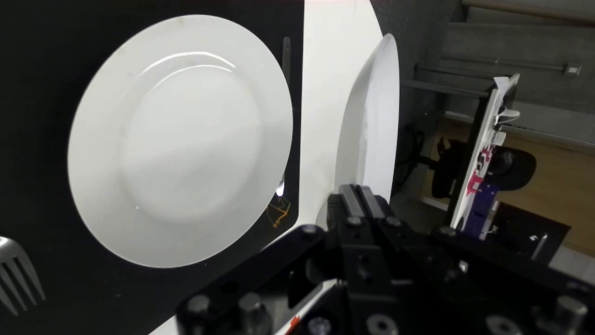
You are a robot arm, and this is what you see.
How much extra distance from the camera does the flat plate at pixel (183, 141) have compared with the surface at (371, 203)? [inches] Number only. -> 6.1
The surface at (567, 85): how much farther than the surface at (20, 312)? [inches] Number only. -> 89.6
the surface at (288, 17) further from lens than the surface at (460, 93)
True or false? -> False.
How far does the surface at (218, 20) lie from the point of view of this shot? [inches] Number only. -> 10.7
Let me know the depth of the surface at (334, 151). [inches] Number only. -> 21.6
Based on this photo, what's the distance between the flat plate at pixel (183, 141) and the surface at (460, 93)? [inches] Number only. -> 81.8
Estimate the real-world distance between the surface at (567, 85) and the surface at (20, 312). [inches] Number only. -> 133.1
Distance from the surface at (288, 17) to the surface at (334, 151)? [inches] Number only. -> 9.7
